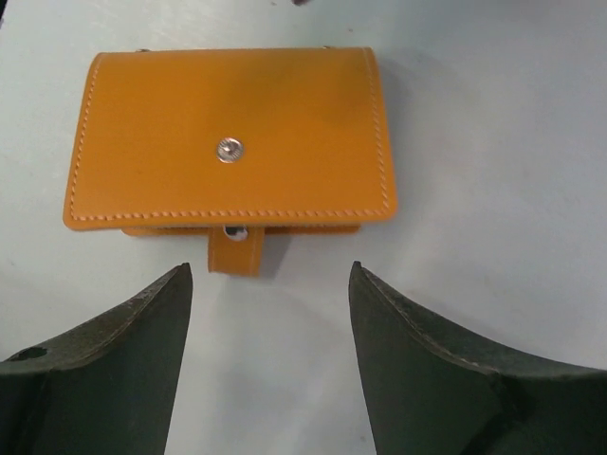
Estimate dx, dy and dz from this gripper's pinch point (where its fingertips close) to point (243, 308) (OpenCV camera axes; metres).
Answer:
(-0.015, 0.020, 0.035)

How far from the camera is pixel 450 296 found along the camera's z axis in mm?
188

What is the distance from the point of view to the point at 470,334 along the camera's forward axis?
0.090 meters

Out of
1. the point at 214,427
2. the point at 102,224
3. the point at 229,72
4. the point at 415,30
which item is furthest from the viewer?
the point at 214,427

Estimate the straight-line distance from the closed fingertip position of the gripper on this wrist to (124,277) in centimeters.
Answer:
7.4

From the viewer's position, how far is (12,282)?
17.6 centimetres

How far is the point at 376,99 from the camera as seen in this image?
0.142 meters

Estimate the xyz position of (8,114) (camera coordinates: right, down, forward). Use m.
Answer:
(-0.126, -0.049, 0.165)

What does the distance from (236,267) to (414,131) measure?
9.4 centimetres

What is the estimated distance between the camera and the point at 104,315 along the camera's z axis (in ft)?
0.305

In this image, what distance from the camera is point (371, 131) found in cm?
13.6

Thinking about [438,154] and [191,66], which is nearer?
[191,66]

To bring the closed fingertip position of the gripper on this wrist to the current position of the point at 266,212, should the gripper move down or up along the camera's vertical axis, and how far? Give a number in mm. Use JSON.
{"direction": "up", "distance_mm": 21}

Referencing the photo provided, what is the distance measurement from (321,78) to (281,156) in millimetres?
35

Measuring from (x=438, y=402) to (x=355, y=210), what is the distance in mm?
64

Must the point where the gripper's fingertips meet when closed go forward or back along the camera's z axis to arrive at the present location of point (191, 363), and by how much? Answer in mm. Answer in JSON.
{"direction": "forward", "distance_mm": 38}

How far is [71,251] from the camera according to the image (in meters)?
0.175

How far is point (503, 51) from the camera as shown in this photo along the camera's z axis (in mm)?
173

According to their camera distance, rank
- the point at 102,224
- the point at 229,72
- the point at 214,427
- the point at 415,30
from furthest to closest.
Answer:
1. the point at 214,427
2. the point at 415,30
3. the point at 229,72
4. the point at 102,224

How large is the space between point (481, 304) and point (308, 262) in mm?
80

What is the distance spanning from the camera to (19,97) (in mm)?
164

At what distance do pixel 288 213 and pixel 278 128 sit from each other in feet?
0.101

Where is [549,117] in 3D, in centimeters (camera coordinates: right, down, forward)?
(10.3, -4.6, 17.8)

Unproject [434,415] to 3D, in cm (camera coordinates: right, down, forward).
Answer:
(2.3, 3.3, 7.3)

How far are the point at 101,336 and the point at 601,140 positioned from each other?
0.204 metres

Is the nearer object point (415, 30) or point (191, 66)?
point (191, 66)

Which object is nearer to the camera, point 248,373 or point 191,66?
point 191,66
